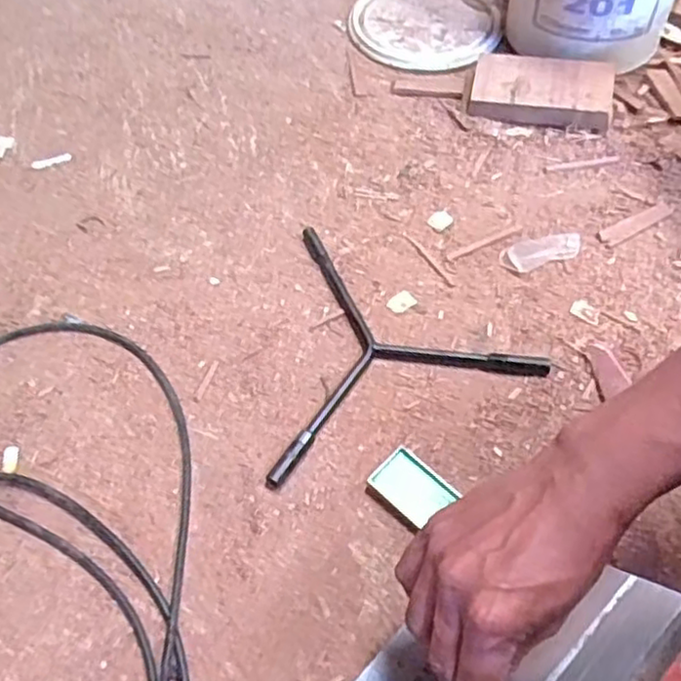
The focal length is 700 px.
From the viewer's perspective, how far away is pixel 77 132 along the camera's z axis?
0.767 metres

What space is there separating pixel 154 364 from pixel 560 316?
1.160 feet

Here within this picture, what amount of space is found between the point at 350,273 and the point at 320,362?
0.100 meters

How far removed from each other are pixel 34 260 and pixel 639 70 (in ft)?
2.233

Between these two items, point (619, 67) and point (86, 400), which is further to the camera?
point (619, 67)

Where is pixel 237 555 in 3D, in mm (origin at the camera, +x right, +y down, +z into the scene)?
(-74, 155, 505)

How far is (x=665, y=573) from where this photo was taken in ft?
1.611

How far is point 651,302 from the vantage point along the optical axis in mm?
624

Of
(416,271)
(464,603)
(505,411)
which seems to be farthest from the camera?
(416,271)

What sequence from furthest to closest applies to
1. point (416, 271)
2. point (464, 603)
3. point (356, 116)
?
point (356, 116), point (416, 271), point (464, 603)

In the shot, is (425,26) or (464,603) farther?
(425,26)

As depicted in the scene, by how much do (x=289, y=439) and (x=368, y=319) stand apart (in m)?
0.131

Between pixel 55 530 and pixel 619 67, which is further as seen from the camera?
pixel 619 67

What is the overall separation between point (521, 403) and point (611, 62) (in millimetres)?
447

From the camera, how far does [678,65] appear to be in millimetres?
803

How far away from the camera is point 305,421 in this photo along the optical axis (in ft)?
1.836

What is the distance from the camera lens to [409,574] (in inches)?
15.09

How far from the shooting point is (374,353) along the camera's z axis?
592mm

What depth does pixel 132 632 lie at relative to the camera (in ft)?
1.562

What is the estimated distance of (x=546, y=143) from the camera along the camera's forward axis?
736mm

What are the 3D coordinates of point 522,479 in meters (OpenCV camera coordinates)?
(0.093, 0.071, 0.359)

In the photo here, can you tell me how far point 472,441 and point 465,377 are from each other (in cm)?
5.9

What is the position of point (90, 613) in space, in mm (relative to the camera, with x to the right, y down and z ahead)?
(-172, 188, 483)
